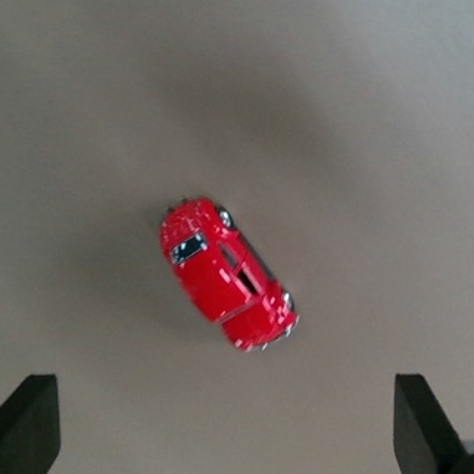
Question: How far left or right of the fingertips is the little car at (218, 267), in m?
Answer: left by 0.015 metres

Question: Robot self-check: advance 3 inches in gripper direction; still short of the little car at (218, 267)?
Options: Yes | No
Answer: Yes

